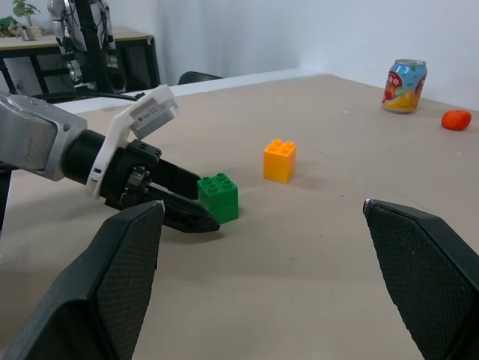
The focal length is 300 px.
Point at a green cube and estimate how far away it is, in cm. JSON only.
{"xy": [217, 190], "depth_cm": 26.7}
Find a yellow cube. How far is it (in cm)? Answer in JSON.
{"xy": [280, 154], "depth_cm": 32.8}
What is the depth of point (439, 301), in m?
0.065
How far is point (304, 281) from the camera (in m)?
0.221
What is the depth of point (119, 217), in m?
0.077
